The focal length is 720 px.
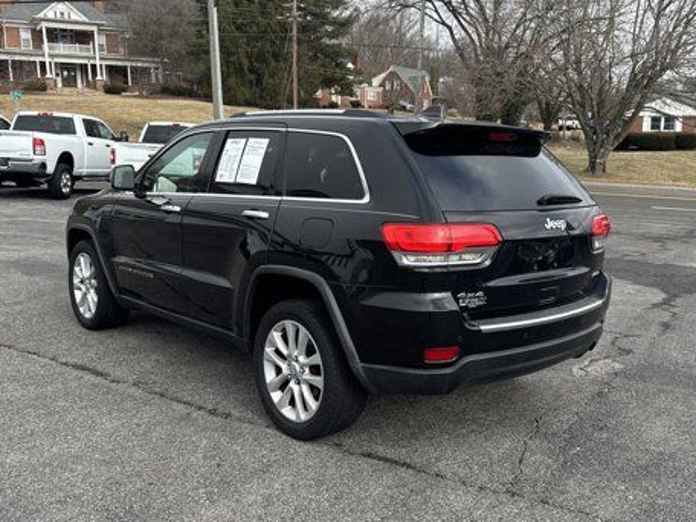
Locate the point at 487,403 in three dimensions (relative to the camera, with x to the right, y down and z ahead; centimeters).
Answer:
(89, 91, 456)

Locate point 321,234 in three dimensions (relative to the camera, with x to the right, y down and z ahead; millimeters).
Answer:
(-137, -139, 3789)

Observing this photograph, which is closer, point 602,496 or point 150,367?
point 602,496

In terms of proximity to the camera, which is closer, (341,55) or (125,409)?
(125,409)

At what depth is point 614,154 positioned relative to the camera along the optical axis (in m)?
40.0

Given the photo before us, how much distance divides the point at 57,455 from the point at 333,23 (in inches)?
2209

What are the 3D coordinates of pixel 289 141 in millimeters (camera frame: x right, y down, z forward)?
(-340, -700, 4269)

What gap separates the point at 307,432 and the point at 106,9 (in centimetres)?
8428

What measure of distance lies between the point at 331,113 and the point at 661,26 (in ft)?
90.0

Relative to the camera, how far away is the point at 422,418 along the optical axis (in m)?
4.30

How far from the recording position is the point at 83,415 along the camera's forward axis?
438 cm

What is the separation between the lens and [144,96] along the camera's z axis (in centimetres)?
5940

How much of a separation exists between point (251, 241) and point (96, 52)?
7183 centimetres

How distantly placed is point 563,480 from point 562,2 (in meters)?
28.3

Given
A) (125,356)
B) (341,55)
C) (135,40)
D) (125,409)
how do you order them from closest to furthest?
1. (125,409)
2. (125,356)
3. (341,55)
4. (135,40)

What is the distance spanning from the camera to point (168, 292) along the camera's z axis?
5.04 metres

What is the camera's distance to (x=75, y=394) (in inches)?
186

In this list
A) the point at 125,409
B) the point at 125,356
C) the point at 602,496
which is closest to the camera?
the point at 602,496

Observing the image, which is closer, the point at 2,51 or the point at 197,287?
the point at 197,287

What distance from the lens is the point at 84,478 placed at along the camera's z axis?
360 centimetres

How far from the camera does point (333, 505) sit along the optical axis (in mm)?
3318

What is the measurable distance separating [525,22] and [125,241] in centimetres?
2846

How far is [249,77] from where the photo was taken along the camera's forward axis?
54.8m
